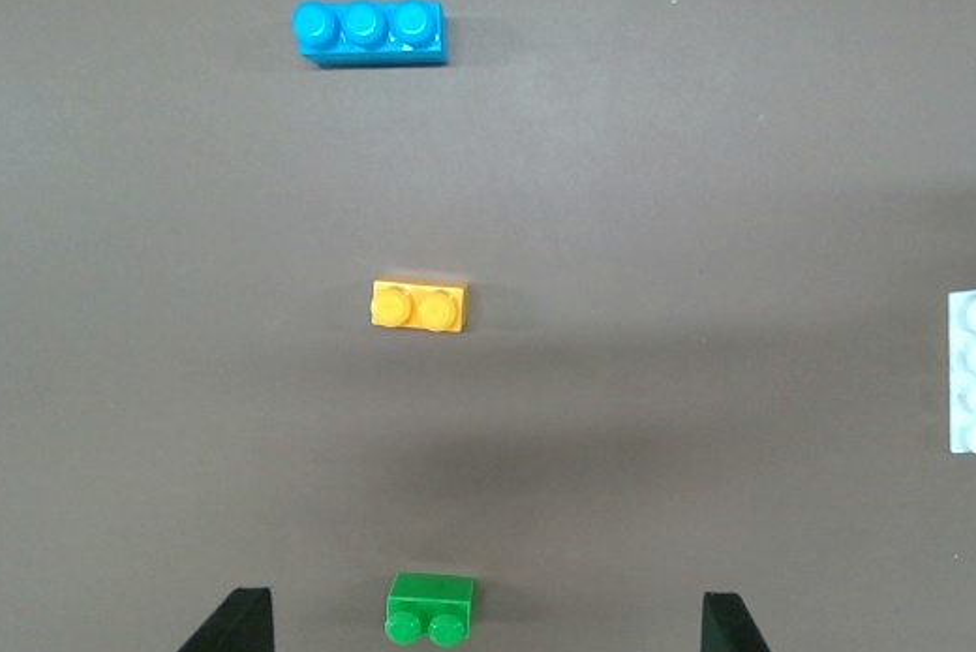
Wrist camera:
The lateral shift required before the jaws line up with the yellow block is 8.1 cm left.
To bring the jaws onto the yellow block vertically in the wrist view, the gripper should travel 5.2 cm up.
The photo places the yellow block at a depth of 49.7 cm.
The axial distance from the jaws to the green two-stud brick is 36.9 cm.
To bring the tool in line with the green two-stud brick, nudge it left.
